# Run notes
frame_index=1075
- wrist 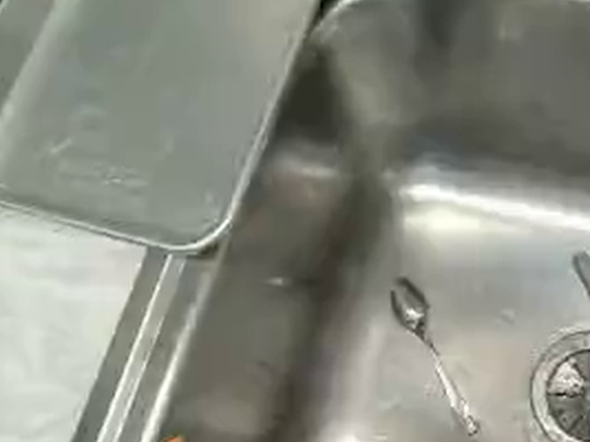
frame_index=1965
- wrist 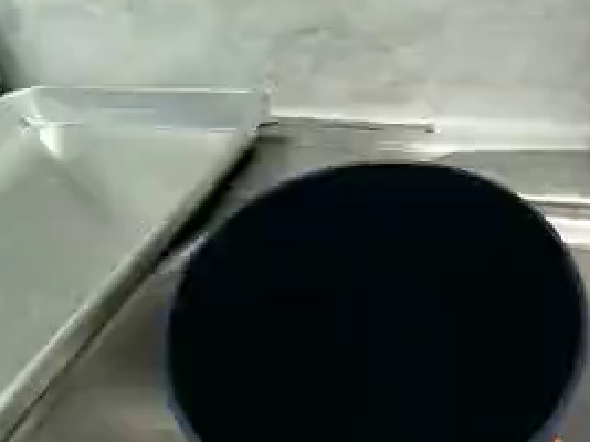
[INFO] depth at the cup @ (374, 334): 6.3 in
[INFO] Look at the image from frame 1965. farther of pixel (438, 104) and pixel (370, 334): pixel (438, 104)
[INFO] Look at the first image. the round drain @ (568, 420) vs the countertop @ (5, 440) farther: the round drain
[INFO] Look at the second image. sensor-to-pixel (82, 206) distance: 15.3 in
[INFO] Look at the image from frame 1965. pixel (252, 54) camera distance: 17.2 in
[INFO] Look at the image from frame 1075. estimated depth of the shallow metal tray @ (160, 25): 17.1 in
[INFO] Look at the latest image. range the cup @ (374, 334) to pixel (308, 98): 11.9 in
